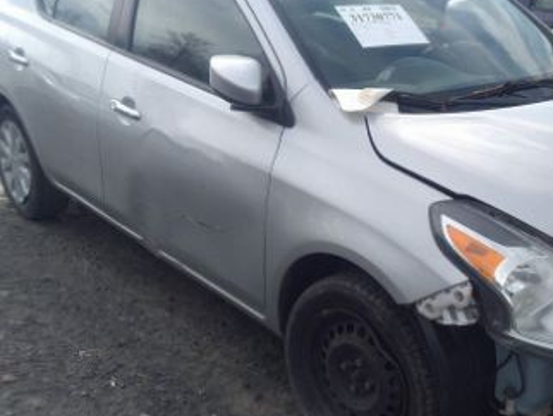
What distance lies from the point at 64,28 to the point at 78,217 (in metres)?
1.31

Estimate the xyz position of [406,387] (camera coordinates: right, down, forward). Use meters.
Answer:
(0.41, 0.57, 2.53)

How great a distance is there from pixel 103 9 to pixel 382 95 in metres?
1.77

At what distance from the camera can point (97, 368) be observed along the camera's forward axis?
11.3 feet

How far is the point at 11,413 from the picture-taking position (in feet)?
10.3

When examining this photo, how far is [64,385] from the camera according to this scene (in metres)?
3.33

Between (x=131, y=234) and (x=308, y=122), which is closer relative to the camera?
(x=308, y=122)

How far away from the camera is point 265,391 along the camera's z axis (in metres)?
3.27

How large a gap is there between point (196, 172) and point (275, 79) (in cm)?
52

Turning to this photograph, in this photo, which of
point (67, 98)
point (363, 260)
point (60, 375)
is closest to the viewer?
point (363, 260)

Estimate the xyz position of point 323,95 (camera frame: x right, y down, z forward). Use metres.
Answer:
(0.17, -0.39, 2.80)

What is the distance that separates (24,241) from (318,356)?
2.48 metres

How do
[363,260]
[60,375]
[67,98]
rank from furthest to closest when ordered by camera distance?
[67,98] → [60,375] → [363,260]

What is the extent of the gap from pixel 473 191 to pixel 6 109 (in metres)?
3.30

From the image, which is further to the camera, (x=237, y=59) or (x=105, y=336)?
(x=105, y=336)

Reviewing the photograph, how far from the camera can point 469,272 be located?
2.20 metres

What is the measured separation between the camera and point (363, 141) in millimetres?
2637

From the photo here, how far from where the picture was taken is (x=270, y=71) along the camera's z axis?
2.93 metres

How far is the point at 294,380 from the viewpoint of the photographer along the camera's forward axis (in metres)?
2.96

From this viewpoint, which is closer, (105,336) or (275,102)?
(275,102)

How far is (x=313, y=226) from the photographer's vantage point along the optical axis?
2.65 metres

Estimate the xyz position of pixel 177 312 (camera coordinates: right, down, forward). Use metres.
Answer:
(-0.47, 0.50, 3.91)

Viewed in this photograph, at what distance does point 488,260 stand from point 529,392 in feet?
1.46
